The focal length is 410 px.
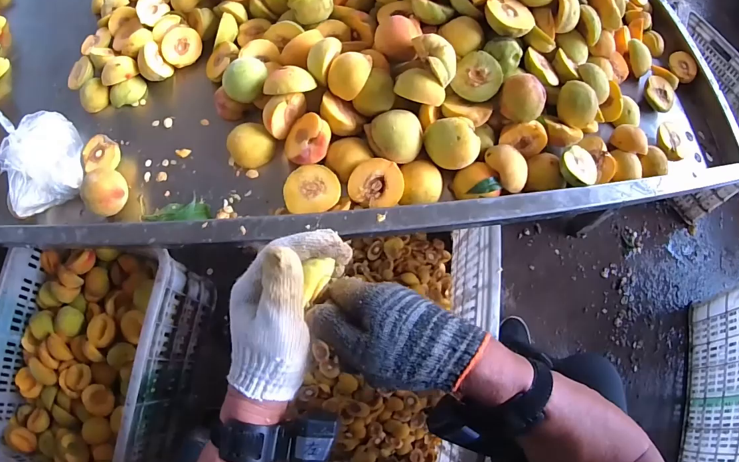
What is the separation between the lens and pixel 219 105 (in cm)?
49.5

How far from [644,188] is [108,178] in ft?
2.206

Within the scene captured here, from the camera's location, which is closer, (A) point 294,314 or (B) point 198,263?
(A) point 294,314

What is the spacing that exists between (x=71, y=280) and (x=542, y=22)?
0.882 metres

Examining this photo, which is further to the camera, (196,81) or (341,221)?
(196,81)

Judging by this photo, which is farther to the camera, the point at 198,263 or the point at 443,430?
the point at 198,263

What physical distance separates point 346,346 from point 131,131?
0.452 meters

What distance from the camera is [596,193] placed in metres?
0.435

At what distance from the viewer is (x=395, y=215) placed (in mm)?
419

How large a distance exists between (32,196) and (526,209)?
61.3 cm

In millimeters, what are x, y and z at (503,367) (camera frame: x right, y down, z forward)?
(95, 96, 263)

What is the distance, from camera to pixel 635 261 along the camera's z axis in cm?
90.6

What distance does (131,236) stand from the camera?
1.287 feet

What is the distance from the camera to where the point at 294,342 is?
27.2 cm

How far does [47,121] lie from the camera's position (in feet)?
1.342

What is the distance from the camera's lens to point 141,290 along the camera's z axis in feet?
2.069

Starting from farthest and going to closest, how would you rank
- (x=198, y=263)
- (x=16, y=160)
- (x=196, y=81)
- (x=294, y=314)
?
(x=198, y=263) > (x=196, y=81) > (x=16, y=160) > (x=294, y=314)

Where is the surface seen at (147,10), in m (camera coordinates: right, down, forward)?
(-0.342, -0.341, 0.501)

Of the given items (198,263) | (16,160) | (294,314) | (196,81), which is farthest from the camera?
(198,263)

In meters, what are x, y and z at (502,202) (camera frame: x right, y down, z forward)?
(0.143, -0.027, 0.423)

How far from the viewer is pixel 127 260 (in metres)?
0.668

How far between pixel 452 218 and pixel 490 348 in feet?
0.575

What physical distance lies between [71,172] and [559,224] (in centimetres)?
99.4
